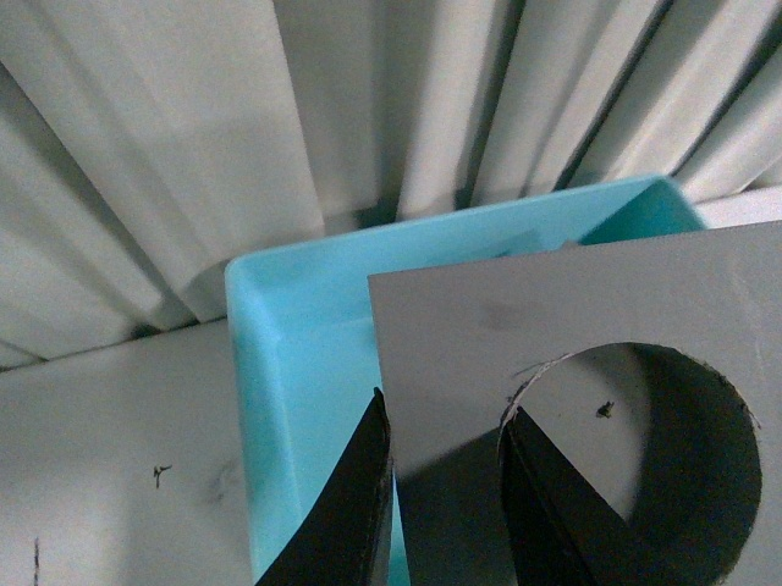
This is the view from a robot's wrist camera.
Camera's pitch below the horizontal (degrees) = 58
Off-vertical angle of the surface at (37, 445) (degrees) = 90
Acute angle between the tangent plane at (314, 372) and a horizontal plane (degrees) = 1
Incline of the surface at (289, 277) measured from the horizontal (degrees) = 86
